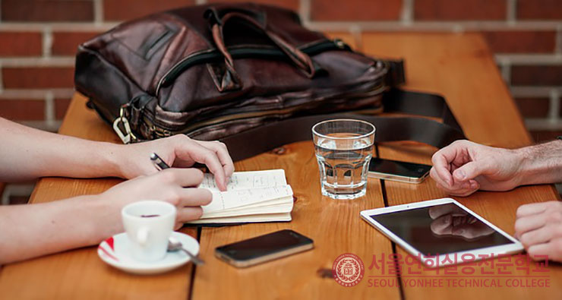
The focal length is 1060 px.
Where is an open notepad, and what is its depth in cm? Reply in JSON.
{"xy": [248, 198], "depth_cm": 138.1}
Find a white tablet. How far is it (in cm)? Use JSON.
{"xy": [441, 232], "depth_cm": 131.8}
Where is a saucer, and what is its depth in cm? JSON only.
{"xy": [135, 266], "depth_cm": 120.7}
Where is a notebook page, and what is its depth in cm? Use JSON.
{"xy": [245, 197], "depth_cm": 138.5}
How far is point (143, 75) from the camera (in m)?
1.65
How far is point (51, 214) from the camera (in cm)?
126.7
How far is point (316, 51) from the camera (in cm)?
179.5
